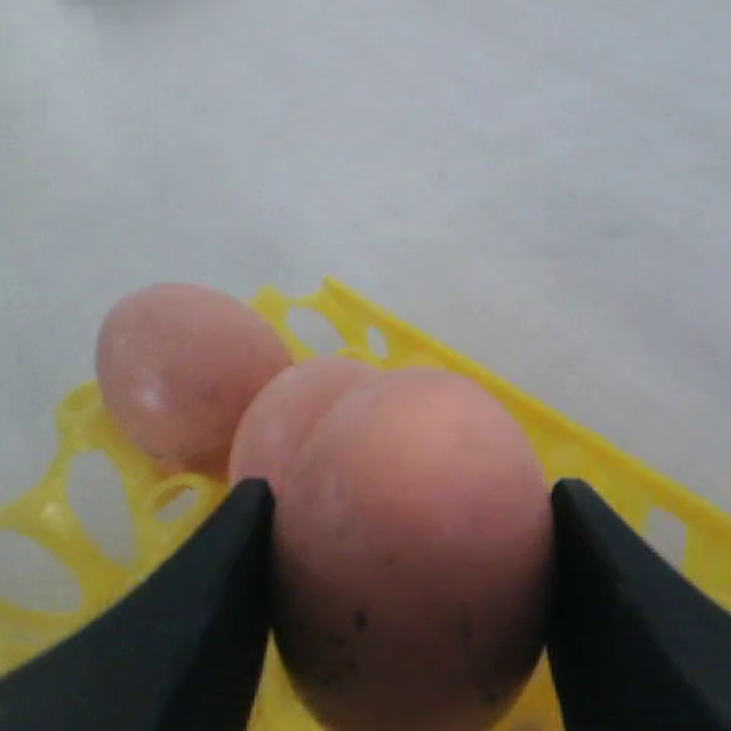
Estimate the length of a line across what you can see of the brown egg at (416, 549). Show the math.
Real size ≈ 3.8 cm
Endpoints: (274, 549), (552, 549)
Size in the image = 552 - 274 = 278 px
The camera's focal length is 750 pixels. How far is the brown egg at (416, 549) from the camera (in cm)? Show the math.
Distance from the camera = focal length · real size / size in the image = 750 · 3.8 / 278 = 10.3 cm
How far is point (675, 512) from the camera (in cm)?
18.9
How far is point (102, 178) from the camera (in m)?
0.384
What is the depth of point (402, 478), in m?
0.096
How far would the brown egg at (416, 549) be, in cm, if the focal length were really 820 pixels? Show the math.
Distance from the camera = focal length · real size / size in the image = 820 · 3.8 / 278 = 11.2 cm
